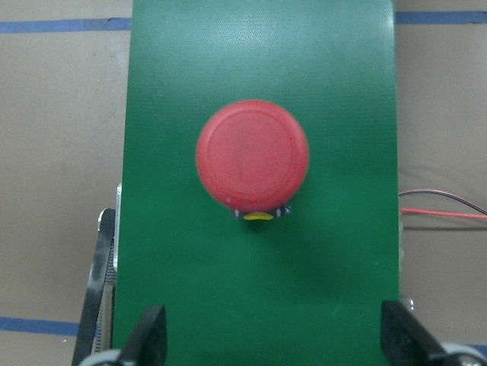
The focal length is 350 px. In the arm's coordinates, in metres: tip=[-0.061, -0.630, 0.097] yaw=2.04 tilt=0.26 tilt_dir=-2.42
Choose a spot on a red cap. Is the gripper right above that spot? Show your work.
Red cap: pixel (253, 154)
Where the gripper would land: (271, 300)
Error right in the image ≈ -0.005 m
Error up in the image ≈ 0.067 m
Image right, in the arm's axes = (cos(yaw), sin(yaw)) = (cos(2.04), sin(2.04)) = (-0.452, 0.892)
Image up, in the arm's axes = (-sin(yaw), cos(yaw)) = (-0.892, -0.452)
Move = error right × image right + error up × image up = -0.005 × (-0.452, 0.892) + 0.067 × (-0.892, -0.452) = (-0.058, -0.035) m
New position = tip + move = (-0.061, -0.630) + (-0.058, -0.035) = (-0.119, -0.665) m
Length of the move = √((-0.058)² + (-0.035)²) = 0.068 m
Lined up (within 0.02 m)? 0.068 ≥ 0.02, so no
